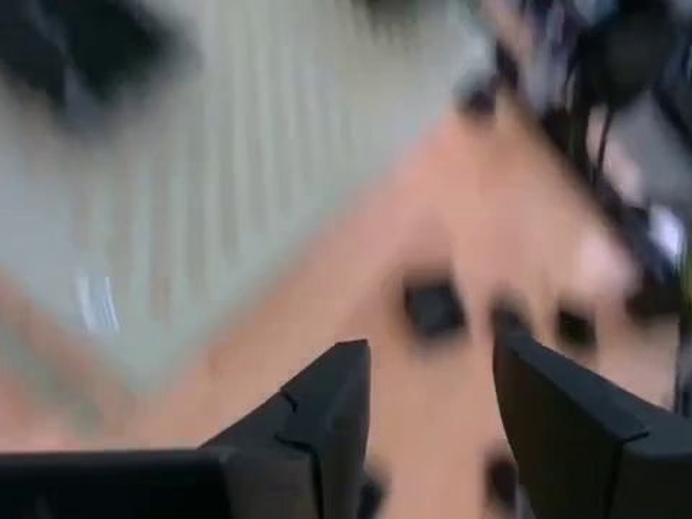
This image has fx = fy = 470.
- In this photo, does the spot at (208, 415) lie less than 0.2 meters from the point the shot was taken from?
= No.
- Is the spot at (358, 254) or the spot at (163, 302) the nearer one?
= spot at (163, 302)
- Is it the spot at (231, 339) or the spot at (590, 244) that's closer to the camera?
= spot at (231, 339)
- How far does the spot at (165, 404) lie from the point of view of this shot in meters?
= 0.277
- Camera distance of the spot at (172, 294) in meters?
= 0.296
